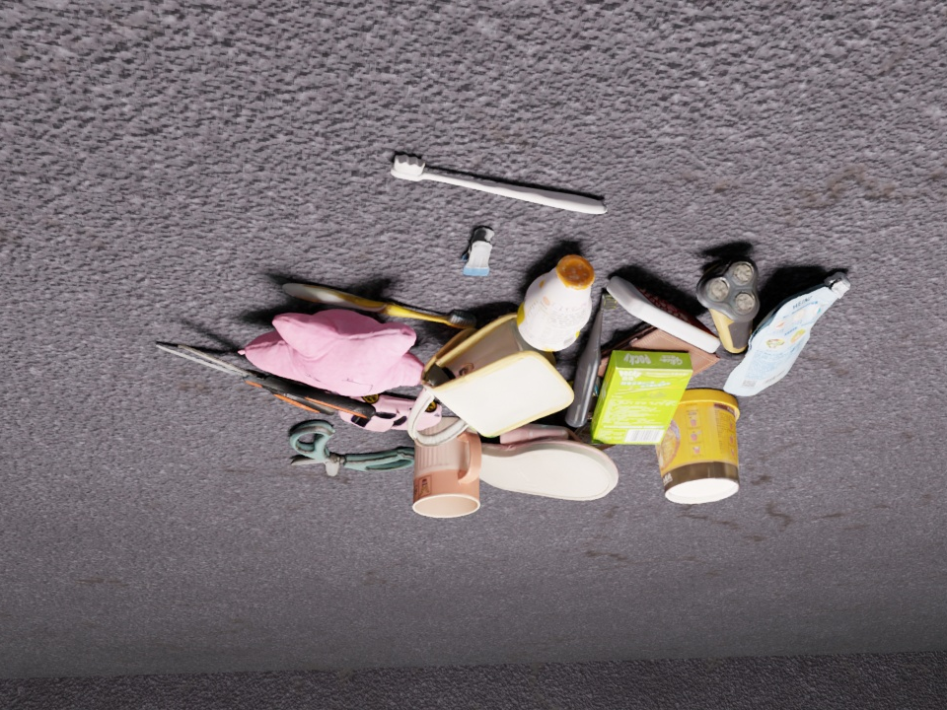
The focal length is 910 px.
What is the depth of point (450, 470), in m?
1.08
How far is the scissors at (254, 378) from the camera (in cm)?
95.2
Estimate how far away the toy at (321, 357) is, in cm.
88.9
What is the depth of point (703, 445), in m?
1.08
